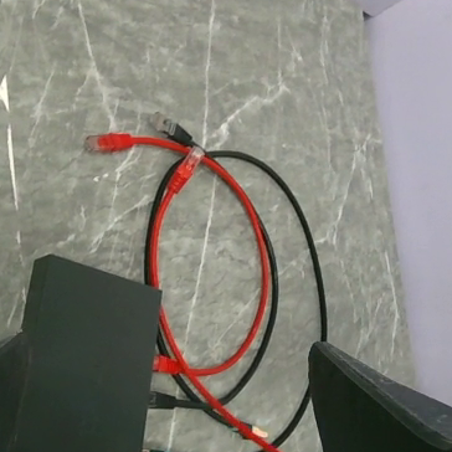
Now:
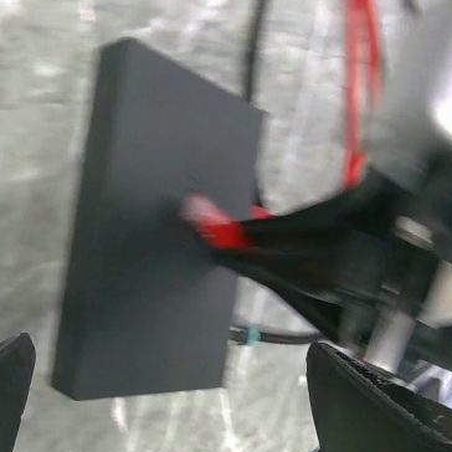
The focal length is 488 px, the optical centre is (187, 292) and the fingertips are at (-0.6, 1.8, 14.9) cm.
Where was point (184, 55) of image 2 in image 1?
[92, 254]
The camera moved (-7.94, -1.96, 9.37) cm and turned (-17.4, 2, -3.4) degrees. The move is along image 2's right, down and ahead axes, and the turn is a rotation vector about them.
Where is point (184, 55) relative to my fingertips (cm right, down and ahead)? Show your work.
Same point in image 1: (92, 254)
Lens distortion: small
Corrected for the turn = (92, 254) rotated by (17.4, -2, 3.4) degrees = (73, 89)
Parallax in x = 73 − 184 = -111 px
Pixels from centre = 73 − 187 = -114 px
Depth = (focal length × move right − pixels from centre × move ahead) / parallax = (488 × (-7.94) − (-114) × 9.37) / (-111) = (-3874.72 − (-1068.18)) / (-111) = -2806.54 / (-111) = 25.3 cm
Right of the camera ≈ -0.1 cm
Down from the camera ≈ -12.4 cm
From the fingertips = (right, down, depth) − fingertips = (-0.1, -12.4, 25.3) − (-0.6, 1.8, 14.9) = (0.5, -14.2, 10.4) cm
Is that point where the fingertips would close? no
